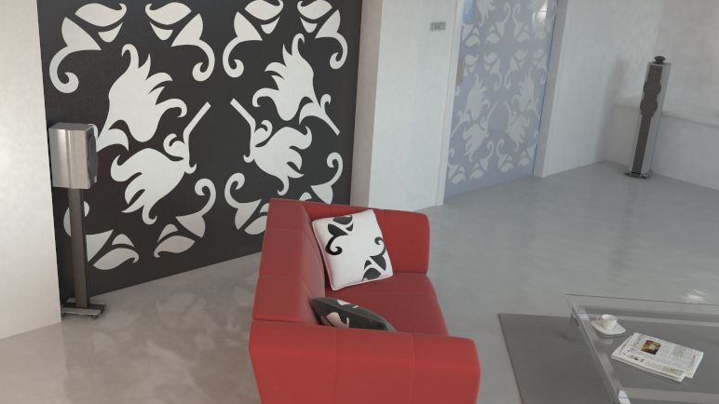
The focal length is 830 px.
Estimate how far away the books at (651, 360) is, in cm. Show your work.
Edges: (620, 345), (696, 370)
Real size ≈ 39.7 cm
Size in pixels = √((696 - 620)² + (370 - 345)²) = 80 px
Distance from the camera = focal length · real size / size in pixels = 830 · 39.7 / 80 = 411.9 cm
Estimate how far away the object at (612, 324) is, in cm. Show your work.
Edges: (591, 321), (625, 330)
Real size ≈ 18.8 cm
Size in pixels = √((625 - 591)² + (330 - 321)²) = 35 px
Distance from the camera = focal length · real size / size in pixels = 830 · 18.8 / 35 = 445.8 cm
